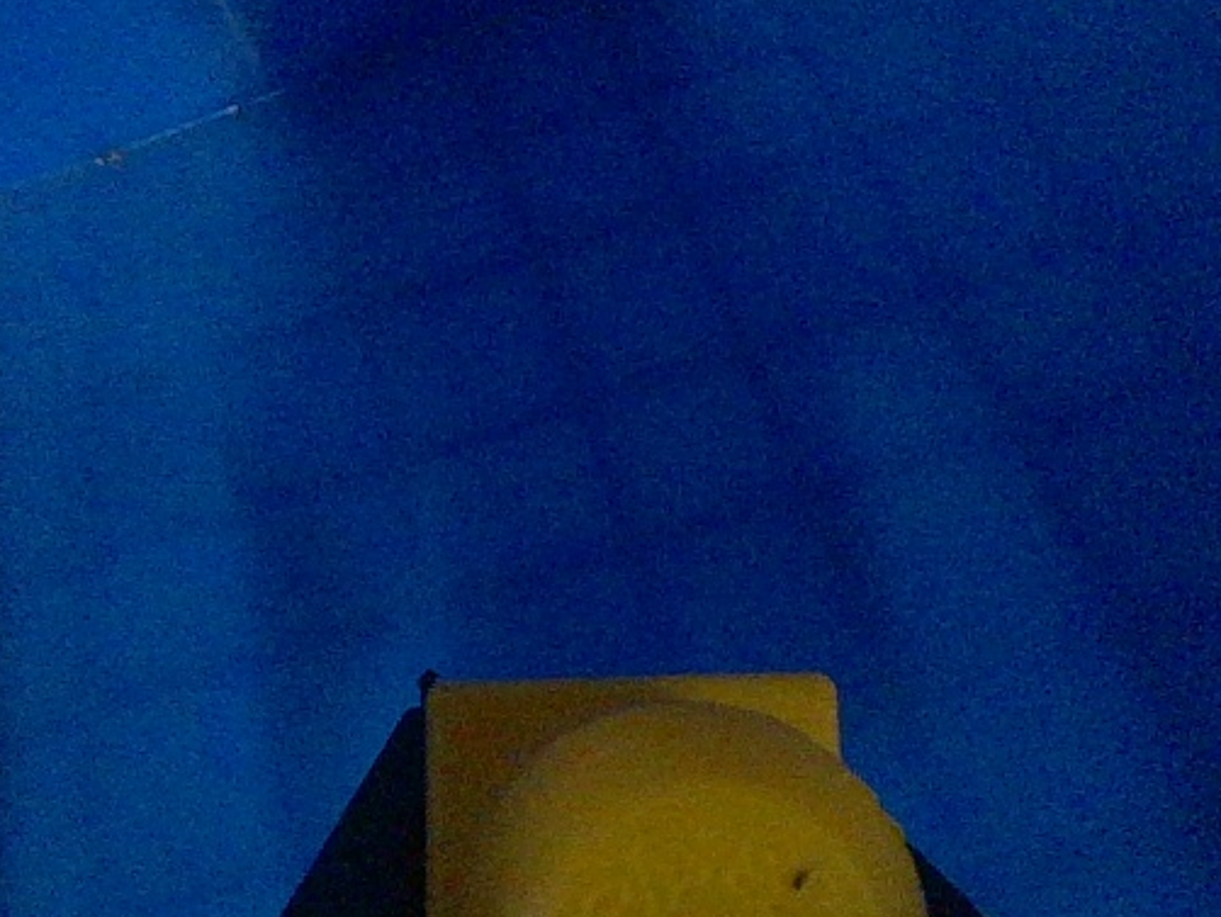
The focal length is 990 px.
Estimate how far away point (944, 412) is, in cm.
17.7
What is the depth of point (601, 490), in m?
0.18
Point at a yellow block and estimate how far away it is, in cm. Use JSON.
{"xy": [677, 901], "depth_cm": 6.0}
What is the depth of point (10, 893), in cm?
17.5
